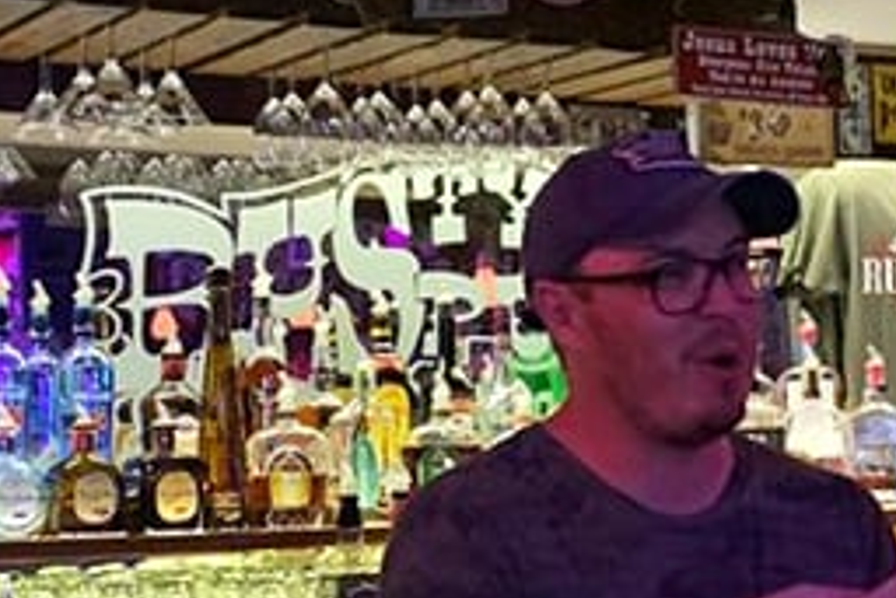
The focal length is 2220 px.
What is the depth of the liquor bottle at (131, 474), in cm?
493.4
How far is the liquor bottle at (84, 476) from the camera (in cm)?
475.4
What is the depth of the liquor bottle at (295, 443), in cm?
494.5
